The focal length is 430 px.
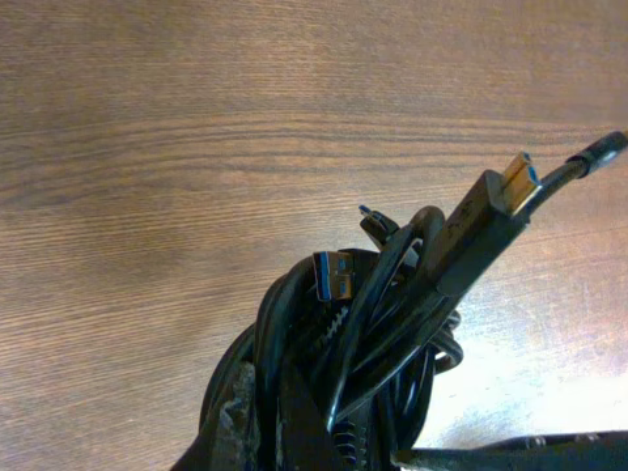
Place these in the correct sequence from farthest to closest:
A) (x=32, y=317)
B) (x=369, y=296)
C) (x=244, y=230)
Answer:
(x=244, y=230)
(x=32, y=317)
(x=369, y=296)

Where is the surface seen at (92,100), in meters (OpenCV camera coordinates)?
(-0.119, -0.073, 0.217)

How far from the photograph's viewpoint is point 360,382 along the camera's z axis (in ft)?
0.341

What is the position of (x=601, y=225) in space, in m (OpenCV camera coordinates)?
(0.268, -0.009, 0.421)

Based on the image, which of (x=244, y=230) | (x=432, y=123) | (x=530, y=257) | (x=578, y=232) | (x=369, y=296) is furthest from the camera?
(x=578, y=232)

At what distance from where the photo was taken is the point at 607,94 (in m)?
0.413

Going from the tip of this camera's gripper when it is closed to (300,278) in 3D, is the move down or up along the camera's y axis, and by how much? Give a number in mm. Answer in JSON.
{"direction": "up", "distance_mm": 22}

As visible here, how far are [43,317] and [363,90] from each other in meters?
0.240

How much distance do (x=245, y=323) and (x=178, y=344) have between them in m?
0.043

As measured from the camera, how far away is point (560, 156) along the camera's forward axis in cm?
38.9

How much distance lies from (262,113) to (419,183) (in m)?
0.129

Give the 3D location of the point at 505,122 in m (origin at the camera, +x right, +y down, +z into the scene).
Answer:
(0.153, -0.091, 0.356)

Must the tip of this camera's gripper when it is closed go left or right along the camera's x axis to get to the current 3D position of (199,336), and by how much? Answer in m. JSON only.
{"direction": "left", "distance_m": 0.060}

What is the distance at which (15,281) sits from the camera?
205 millimetres

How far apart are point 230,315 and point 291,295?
0.531 feet

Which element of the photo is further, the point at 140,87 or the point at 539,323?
the point at 539,323

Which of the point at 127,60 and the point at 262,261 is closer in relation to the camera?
the point at 127,60

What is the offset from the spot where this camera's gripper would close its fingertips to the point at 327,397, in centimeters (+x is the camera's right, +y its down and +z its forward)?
(1.3, 0.4, 0.5)

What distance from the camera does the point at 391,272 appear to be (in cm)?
10.9

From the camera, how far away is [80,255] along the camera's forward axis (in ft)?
0.719

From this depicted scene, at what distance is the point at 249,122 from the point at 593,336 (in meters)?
0.387

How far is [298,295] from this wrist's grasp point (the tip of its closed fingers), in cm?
2.6

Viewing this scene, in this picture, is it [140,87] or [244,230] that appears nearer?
[140,87]

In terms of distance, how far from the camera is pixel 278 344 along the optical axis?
3.77 inches

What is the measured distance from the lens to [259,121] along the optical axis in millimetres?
261

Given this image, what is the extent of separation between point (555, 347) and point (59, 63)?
1.457 feet

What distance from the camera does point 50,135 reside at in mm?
209
